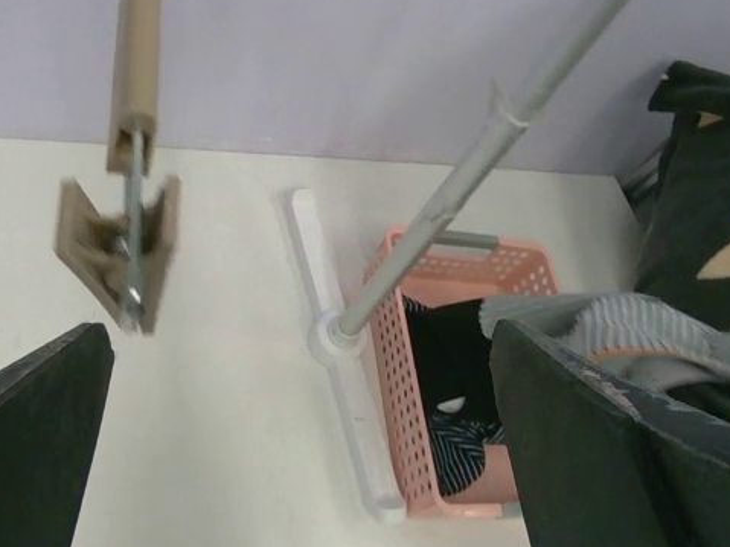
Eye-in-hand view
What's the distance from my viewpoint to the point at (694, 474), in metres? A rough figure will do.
Around 0.07 metres.
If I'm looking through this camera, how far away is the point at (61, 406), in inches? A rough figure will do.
Maybe 5 inches.
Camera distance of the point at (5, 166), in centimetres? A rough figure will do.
It's about 64 centimetres away.
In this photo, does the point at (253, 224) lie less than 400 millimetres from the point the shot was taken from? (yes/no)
no
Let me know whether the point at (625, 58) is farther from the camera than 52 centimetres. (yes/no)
yes
